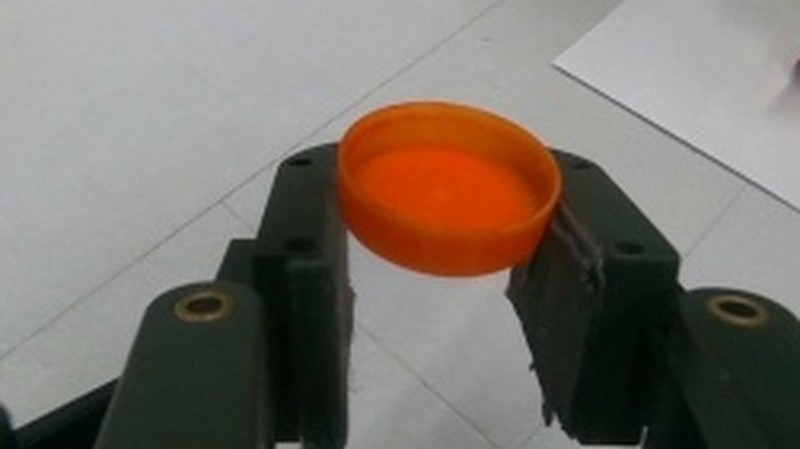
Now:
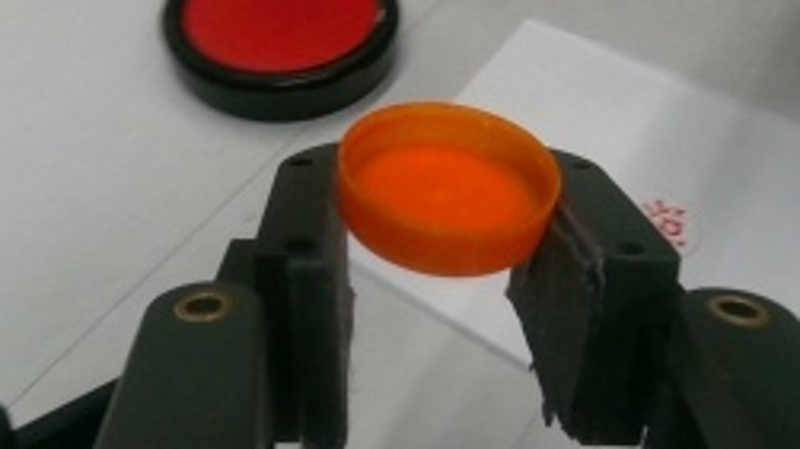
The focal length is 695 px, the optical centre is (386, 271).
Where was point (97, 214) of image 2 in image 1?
[358, 22]
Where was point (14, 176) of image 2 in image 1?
out of view
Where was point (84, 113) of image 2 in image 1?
out of view
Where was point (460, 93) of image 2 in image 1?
out of view
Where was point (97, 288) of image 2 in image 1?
[362, 72]
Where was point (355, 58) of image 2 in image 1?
out of view
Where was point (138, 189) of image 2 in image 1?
[391, 7]
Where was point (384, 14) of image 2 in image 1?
out of view
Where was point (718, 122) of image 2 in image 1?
out of view
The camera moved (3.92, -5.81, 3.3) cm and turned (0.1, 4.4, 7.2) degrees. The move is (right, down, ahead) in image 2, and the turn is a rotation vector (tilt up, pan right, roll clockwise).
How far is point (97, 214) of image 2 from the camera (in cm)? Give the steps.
Match in image 1: (358, 22)
Lens distortion: small
Corrected for the turn = (358, 22) rotated by (-0.1, -4.4, -7.2) degrees = (273, 30)
Parallax in y = 30 - 214 = -184 px
Pixels from centre = 30 - 271 = -241 px
Depth = (focal length * move down - pixels from centre * move ahead) / parallax = (695 * (-5.81) - (-241) * 3.3) / (-184) = (-4037.95 - (-795.3)) / (-184) = -3242.65 / (-184) = 17.6 cm
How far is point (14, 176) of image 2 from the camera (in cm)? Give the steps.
Match in image 1: out of view, so can't triangulate
Depth: about 18.1 cm
